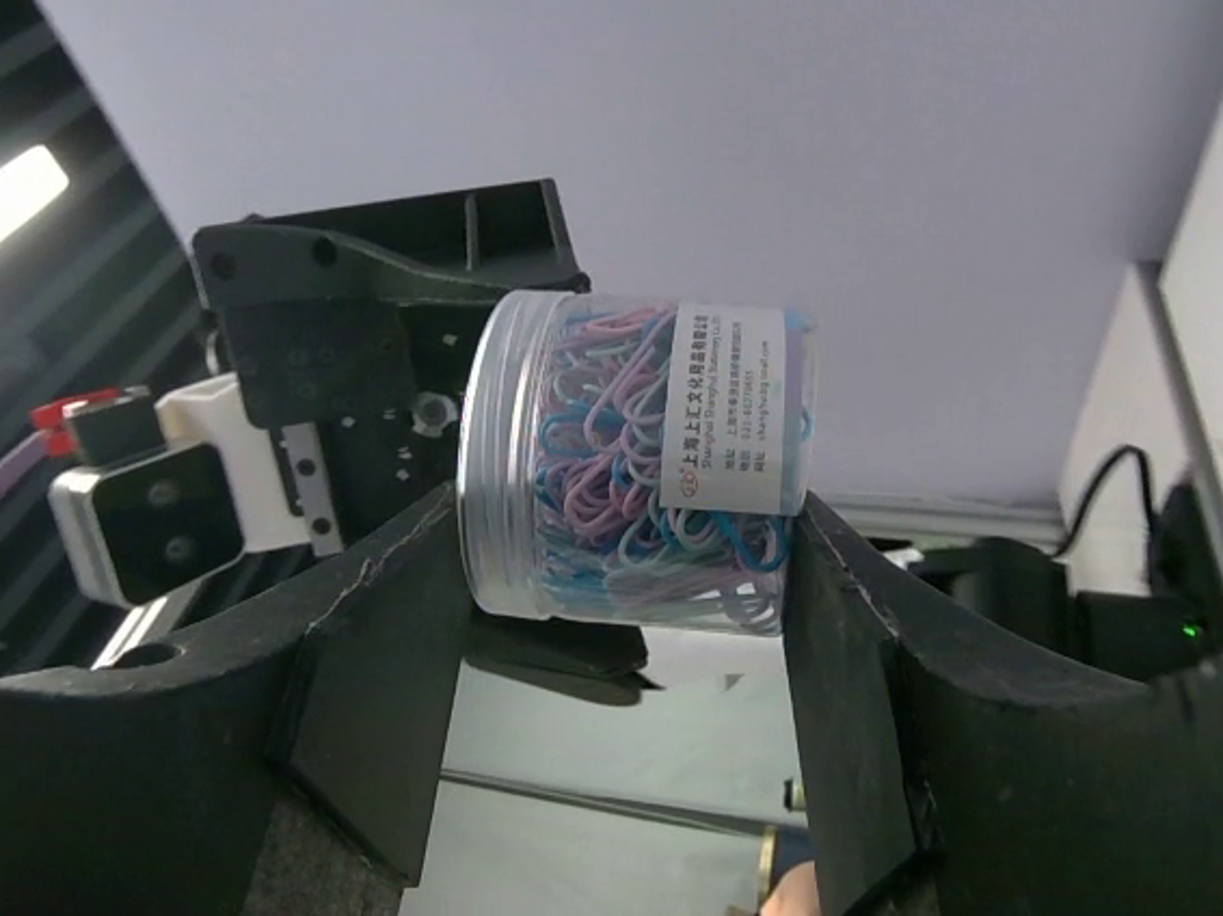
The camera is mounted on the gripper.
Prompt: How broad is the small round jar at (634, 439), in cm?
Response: I'd say 5.3cm.

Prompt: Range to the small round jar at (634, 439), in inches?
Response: I'd say 5.1in.

